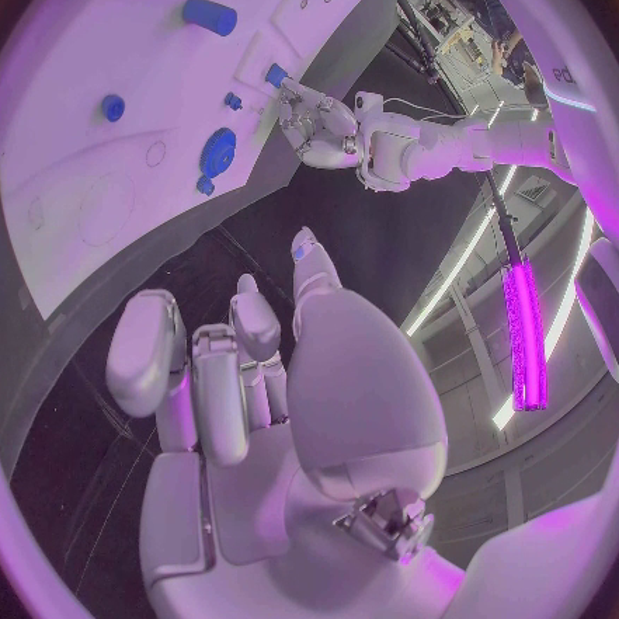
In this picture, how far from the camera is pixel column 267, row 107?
0.235 m

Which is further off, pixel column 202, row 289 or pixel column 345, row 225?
pixel column 345, row 225

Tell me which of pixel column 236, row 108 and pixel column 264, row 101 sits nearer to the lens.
pixel column 236, row 108

